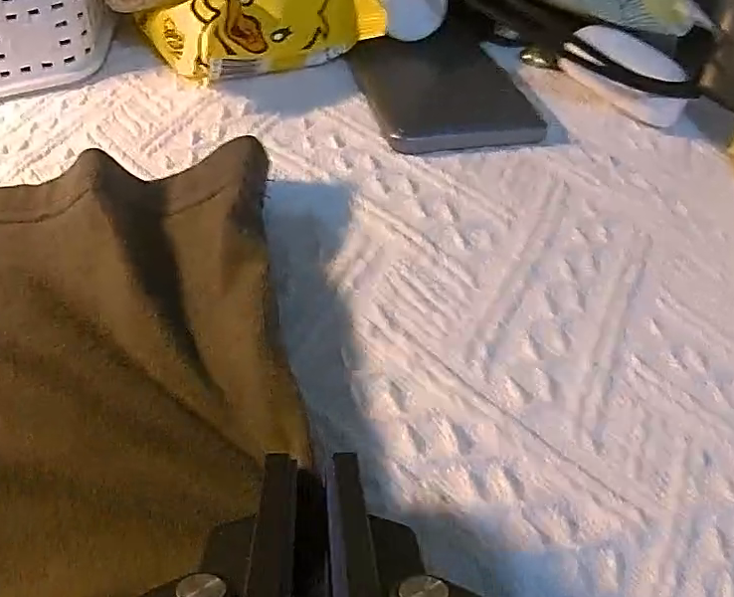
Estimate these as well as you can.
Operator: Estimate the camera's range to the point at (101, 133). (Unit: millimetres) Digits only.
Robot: 219
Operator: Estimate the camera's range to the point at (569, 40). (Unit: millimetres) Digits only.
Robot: 249
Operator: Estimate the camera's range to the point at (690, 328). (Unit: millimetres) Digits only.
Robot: 169
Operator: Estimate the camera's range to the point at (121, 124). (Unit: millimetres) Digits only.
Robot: 224
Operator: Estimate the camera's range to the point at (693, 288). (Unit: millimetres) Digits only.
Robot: 180
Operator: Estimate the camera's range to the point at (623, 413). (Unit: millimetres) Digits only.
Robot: 150
